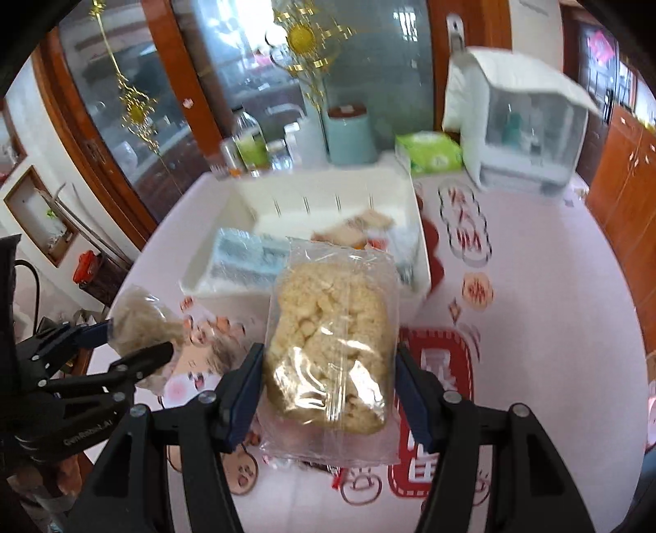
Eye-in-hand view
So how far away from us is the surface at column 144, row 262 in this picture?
50.2 cm
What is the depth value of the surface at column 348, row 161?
52.3 cm
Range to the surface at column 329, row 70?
43.7 cm
